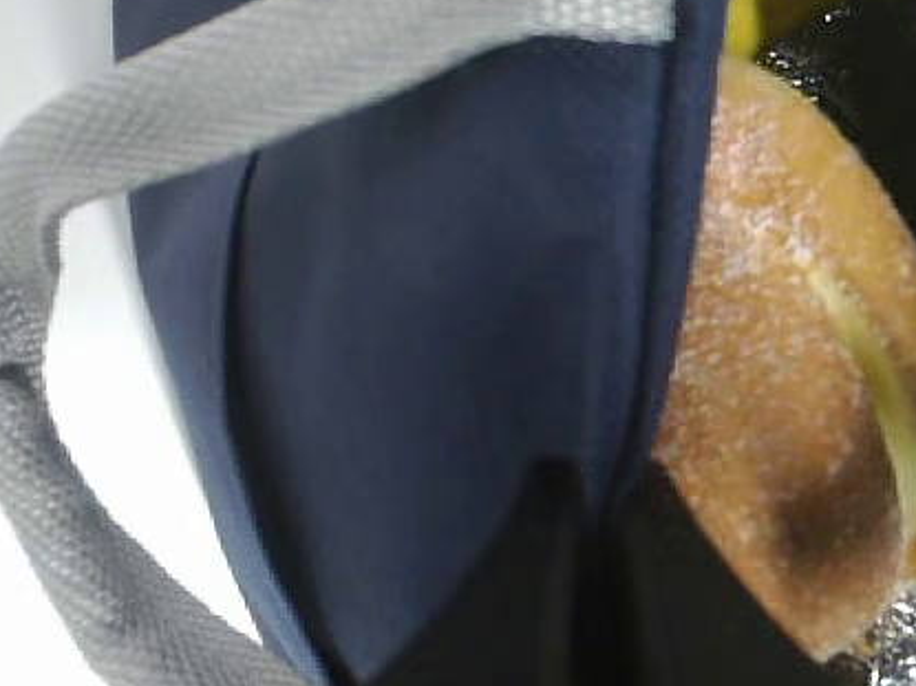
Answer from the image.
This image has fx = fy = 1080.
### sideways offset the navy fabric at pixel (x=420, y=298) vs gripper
Left by 22 mm.

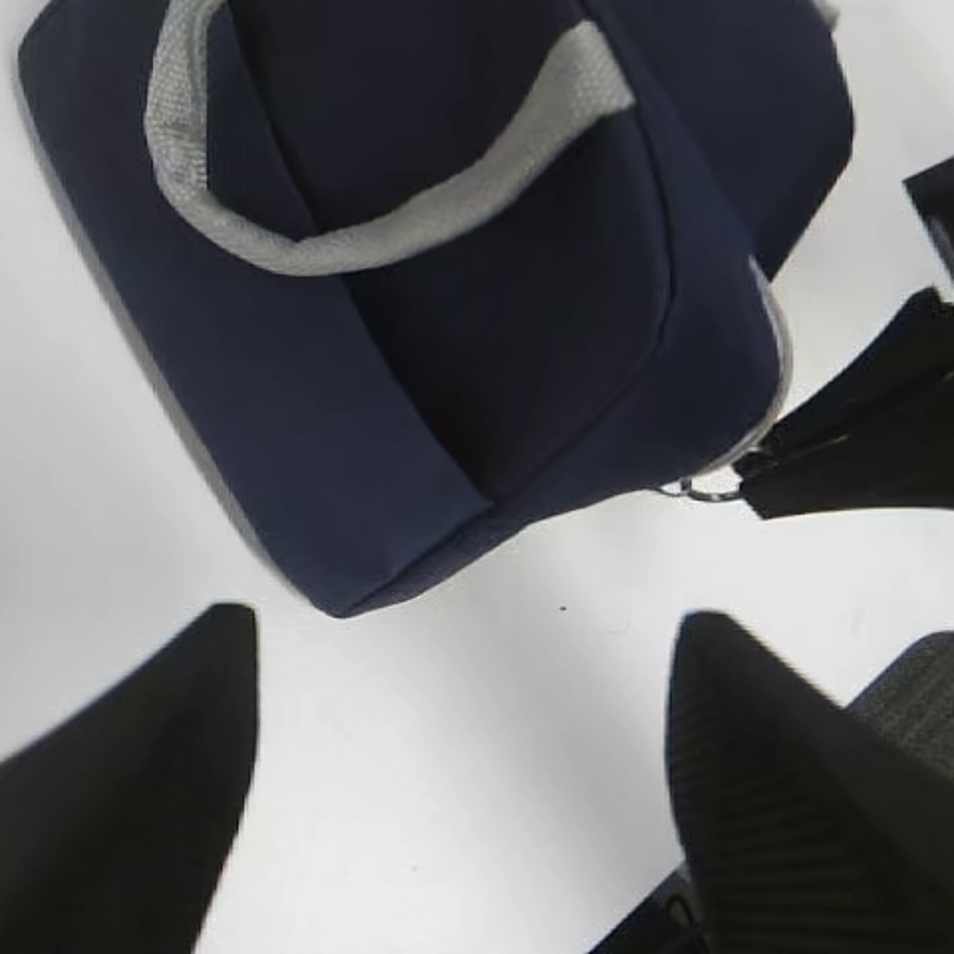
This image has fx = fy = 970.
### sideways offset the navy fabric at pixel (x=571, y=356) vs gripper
Right by 24 mm.

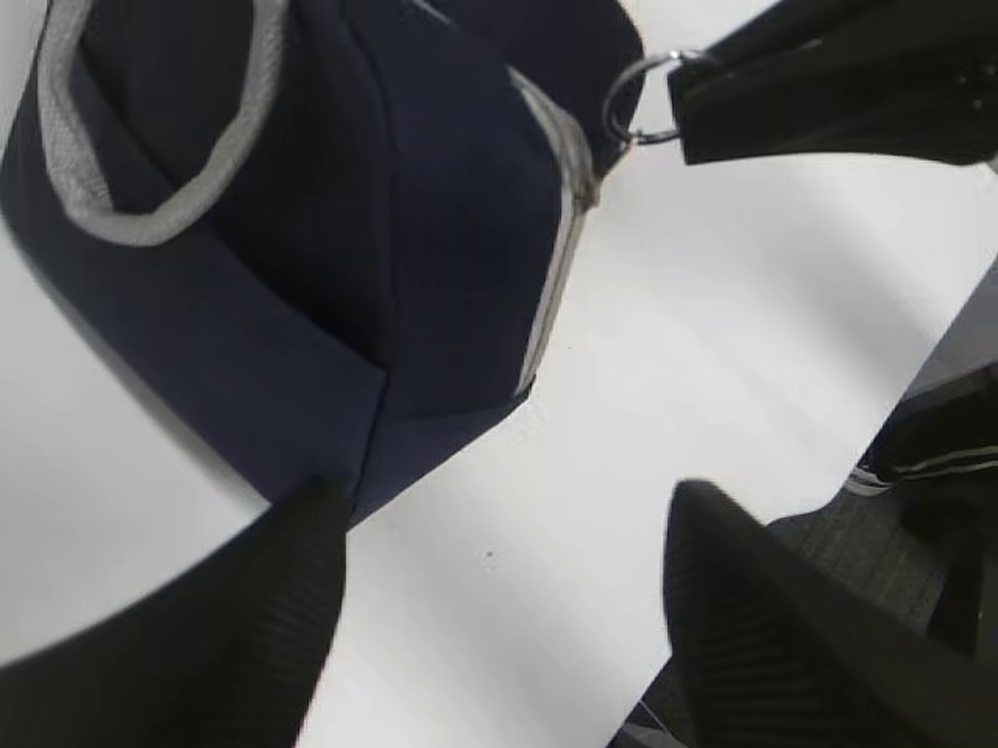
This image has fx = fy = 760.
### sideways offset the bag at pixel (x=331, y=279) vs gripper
Left by 54 mm.

